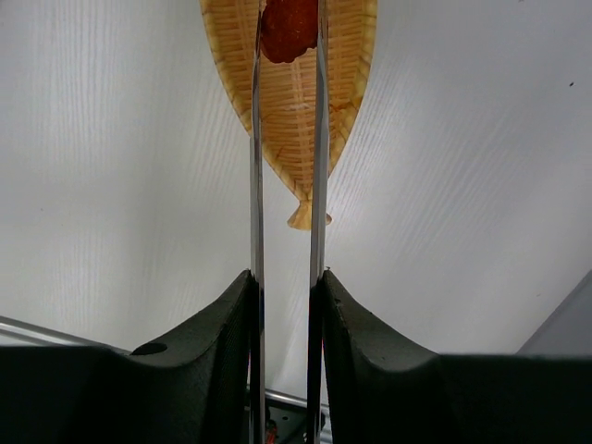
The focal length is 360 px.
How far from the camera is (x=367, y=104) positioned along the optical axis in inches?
10.79

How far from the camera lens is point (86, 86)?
0.28 metres

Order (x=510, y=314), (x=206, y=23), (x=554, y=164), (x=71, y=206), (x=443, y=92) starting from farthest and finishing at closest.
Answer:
1. (x=510, y=314)
2. (x=71, y=206)
3. (x=554, y=164)
4. (x=443, y=92)
5. (x=206, y=23)

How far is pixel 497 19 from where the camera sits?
9.55 inches

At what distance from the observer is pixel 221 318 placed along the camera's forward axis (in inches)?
3.62

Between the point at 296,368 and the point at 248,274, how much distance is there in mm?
314

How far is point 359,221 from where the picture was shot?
1.052ft

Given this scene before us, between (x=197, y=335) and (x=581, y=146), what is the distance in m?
0.33

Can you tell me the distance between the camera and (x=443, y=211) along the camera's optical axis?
31.2 cm

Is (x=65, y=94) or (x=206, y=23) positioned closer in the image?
(x=206, y=23)

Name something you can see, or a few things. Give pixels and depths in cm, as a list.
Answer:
- dish (351, 83): 24.0 cm

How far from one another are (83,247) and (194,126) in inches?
6.77

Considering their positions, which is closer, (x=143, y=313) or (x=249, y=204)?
(x=249, y=204)

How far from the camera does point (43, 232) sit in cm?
34.3

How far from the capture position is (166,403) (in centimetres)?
4.7

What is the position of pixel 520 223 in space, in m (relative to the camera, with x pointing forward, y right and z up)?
(0.314, 0.196, 0.002)

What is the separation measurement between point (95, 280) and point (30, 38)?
22.0 centimetres

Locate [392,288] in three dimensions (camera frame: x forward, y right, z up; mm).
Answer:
(353, 94, -61)
